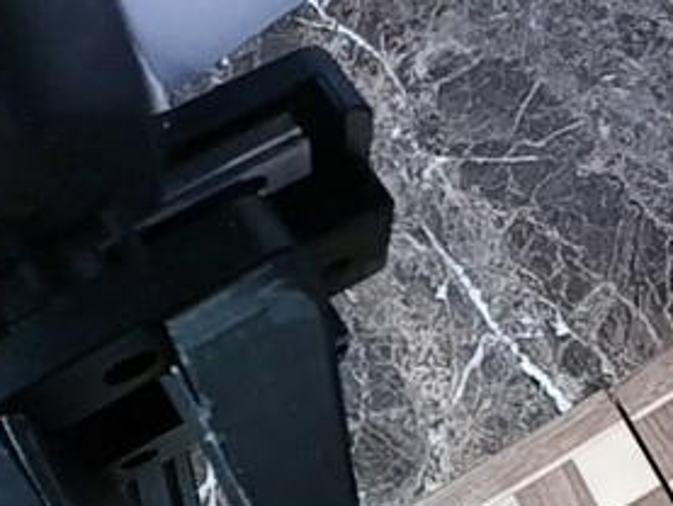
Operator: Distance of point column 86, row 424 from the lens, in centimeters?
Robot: 11.1 centimeters.
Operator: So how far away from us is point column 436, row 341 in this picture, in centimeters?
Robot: 43.0 centimeters.
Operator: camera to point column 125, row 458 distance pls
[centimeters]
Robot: 11.9 centimeters.
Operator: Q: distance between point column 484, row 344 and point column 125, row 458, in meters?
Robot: 0.316 meters.
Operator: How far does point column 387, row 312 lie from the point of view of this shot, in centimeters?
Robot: 45.5 centimeters.
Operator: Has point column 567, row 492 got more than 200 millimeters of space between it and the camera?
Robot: Yes.
